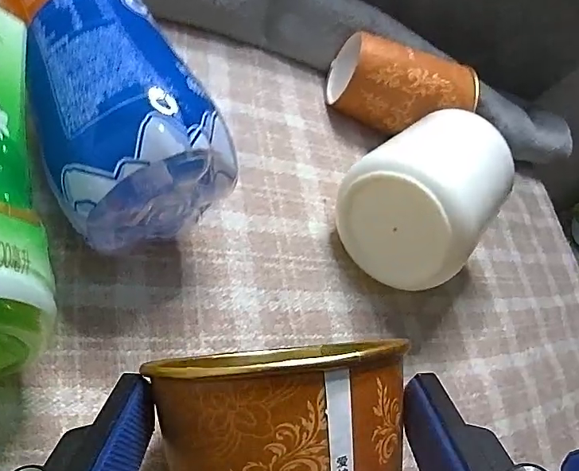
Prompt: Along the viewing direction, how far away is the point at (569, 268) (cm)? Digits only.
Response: 39.4

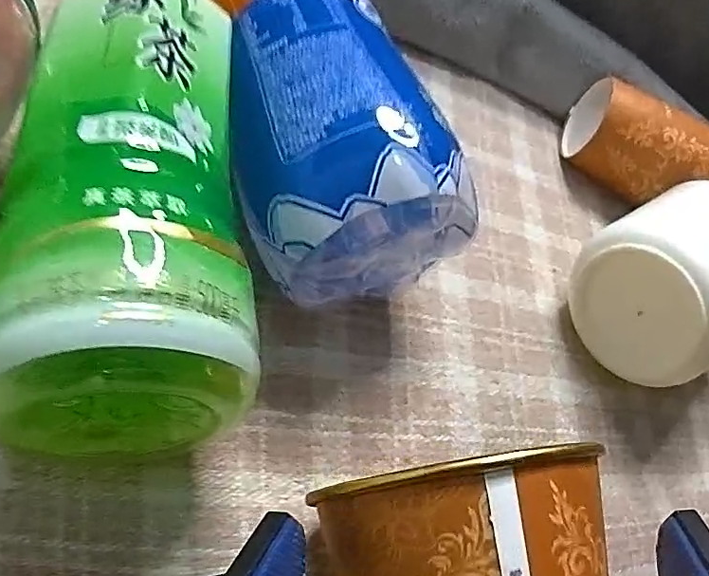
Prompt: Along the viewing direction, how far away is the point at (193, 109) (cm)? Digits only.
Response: 13.0

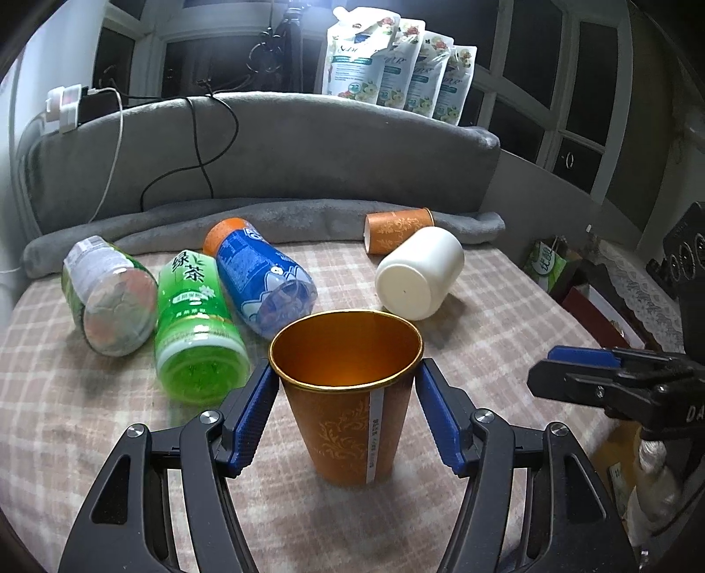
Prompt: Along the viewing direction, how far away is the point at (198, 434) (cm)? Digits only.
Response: 6.3

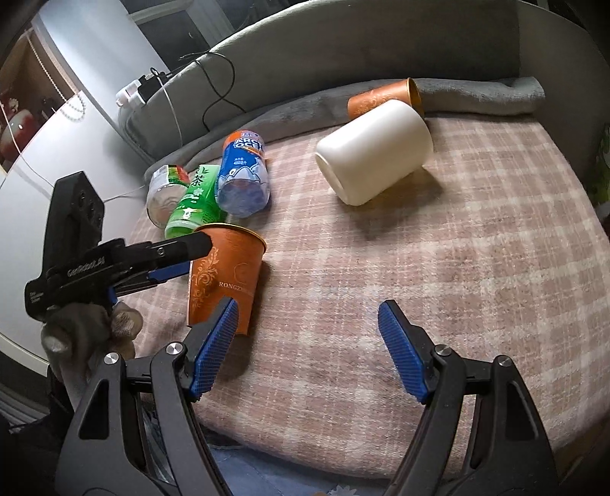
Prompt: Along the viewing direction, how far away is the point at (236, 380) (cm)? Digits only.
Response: 17.0

